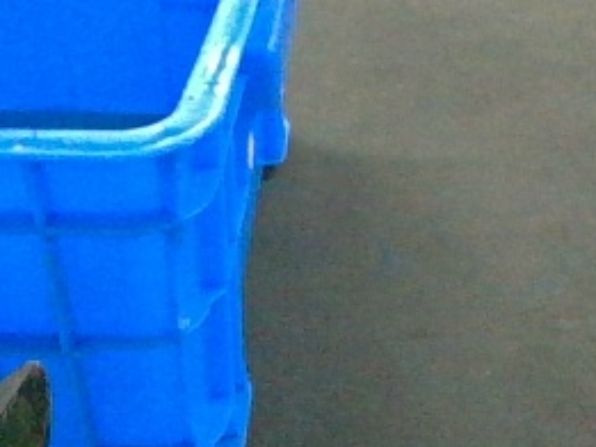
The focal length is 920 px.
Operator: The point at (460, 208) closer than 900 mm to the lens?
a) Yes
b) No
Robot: a
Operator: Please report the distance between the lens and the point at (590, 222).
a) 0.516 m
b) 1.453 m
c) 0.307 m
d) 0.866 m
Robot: a
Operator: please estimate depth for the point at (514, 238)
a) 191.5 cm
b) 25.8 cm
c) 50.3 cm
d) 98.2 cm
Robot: c
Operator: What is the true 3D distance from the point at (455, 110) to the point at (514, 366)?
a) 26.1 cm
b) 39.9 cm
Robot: a
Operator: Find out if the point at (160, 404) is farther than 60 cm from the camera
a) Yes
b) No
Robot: b
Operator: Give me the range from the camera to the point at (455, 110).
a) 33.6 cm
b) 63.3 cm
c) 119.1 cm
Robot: b
